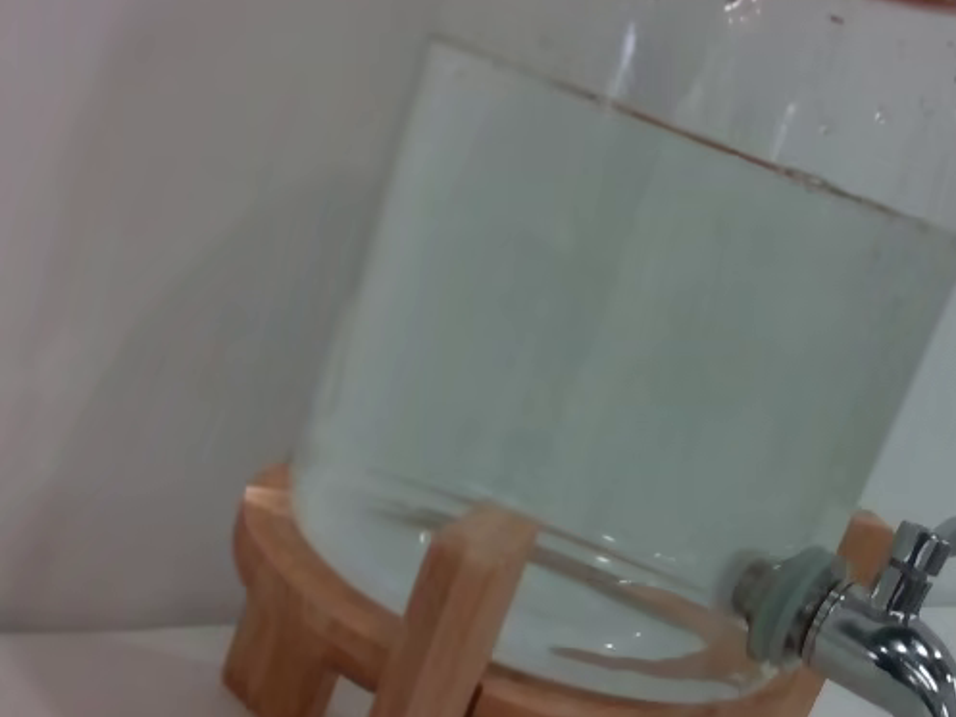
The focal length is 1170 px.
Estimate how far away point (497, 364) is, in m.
0.274
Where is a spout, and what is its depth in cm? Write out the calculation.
Location: (887, 658)
Edge pixels: (878, 705), (940, 639)
Apparent size = sqrt((940 - 878)**2 + (705 - 639)**2) = 91 px
True size ~ 2.1 cm
Distance from the camera = focal length * true size / apparent size = 1170 * 2.1 / 91 = 27.0 cm
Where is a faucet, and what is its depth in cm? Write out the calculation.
Location: (853, 633)
Edge pixels: (735, 608), (940, 640)
Apparent size = sqrt((940 - 735)**2 + (640 - 608)**2) = 207 px
True size ~ 4.8 cm
Distance from the camera = focal length * true size / apparent size = 1170 * 4.8 / 207 = 27.1 cm
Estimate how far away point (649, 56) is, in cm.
25.0
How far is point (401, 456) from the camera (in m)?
0.292
